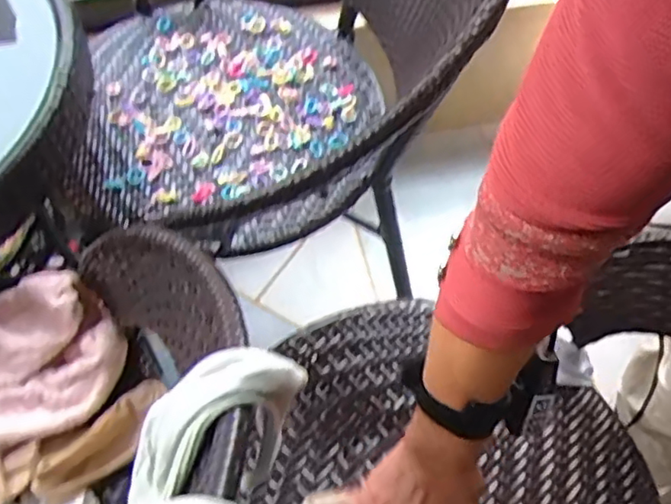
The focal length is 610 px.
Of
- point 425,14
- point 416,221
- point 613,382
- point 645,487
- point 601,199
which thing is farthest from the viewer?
point 416,221

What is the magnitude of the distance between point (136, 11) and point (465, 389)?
80.3cm

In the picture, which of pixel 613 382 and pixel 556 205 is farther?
pixel 613 382

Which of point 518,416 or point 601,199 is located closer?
point 601,199

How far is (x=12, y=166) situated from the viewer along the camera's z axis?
56.3 centimetres

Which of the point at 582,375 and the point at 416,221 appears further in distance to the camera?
the point at 416,221

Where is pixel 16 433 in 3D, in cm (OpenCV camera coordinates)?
(-29.5, 16.8, 56.4)

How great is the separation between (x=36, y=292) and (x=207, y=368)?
34.2 cm

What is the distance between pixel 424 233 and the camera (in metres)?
1.23

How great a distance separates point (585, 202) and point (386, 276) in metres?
0.93

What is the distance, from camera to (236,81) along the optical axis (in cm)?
86.4

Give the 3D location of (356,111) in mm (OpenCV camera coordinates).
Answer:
(29, -195, 840)

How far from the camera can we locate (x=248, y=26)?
930 millimetres

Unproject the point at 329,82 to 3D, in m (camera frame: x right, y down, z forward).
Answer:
(-0.009, -0.245, 0.874)

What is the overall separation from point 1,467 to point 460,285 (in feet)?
1.52

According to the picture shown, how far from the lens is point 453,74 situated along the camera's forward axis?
480 mm

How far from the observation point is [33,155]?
0.58 metres

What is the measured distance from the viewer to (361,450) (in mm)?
599

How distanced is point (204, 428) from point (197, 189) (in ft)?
1.57

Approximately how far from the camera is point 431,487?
18.02 inches

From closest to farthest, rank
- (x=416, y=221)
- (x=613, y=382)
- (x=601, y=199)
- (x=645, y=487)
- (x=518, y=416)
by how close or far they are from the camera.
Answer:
1. (x=601, y=199)
2. (x=518, y=416)
3. (x=645, y=487)
4. (x=613, y=382)
5. (x=416, y=221)

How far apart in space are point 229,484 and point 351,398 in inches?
13.14

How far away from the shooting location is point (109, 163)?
78.7cm
